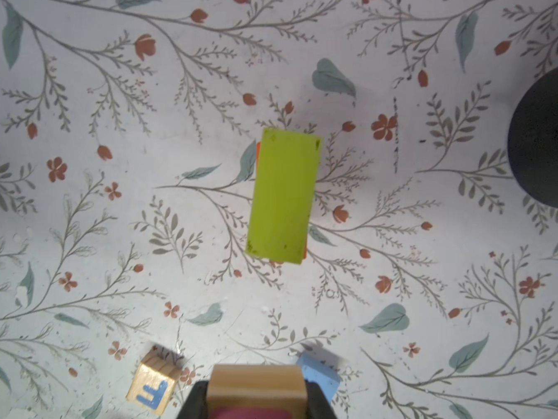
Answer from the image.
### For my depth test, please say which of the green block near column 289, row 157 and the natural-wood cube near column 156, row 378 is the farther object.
natural-wood cube

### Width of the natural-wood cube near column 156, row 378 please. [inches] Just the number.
1.2

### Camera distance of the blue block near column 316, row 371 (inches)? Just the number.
7.6

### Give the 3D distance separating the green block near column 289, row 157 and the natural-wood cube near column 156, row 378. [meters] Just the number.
0.173

